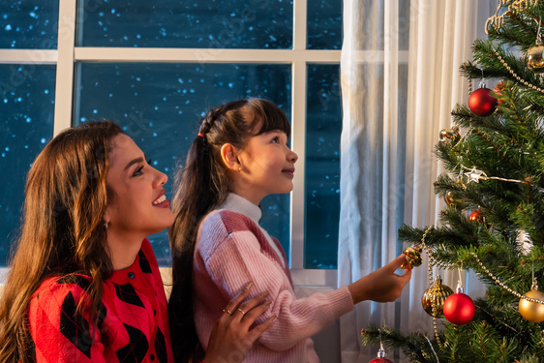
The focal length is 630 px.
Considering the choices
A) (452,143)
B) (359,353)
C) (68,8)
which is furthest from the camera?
(68,8)

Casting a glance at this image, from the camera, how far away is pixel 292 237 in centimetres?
203

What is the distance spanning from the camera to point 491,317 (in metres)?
1.25

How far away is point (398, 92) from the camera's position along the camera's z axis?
73.2 inches

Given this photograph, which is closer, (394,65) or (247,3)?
(394,65)

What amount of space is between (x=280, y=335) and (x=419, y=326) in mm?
508

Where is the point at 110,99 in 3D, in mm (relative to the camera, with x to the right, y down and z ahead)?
(-562, -286, 2252)

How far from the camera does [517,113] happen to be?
1177mm

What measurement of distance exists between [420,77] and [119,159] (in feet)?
2.92

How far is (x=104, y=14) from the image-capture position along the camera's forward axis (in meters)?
2.26

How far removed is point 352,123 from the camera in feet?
6.16

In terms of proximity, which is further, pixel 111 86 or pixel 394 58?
pixel 111 86

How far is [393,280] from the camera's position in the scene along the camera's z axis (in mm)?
1543

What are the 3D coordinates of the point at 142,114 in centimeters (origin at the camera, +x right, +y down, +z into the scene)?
(-45, -23, 225)

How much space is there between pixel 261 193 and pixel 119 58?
83cm

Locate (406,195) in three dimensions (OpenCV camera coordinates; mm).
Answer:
(395, 40, 1829)

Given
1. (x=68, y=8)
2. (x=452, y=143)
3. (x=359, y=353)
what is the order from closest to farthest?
(x=452, y=143) → (x=359, y=353) → (x=68, y=8)

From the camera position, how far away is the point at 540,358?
111 cm

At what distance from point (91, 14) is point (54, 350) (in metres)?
1.41

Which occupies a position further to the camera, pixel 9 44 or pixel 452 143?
pixel 9 44

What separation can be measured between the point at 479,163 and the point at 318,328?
53 cm

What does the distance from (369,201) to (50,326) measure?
97 centimetres

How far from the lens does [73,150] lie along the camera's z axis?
4.80 feet
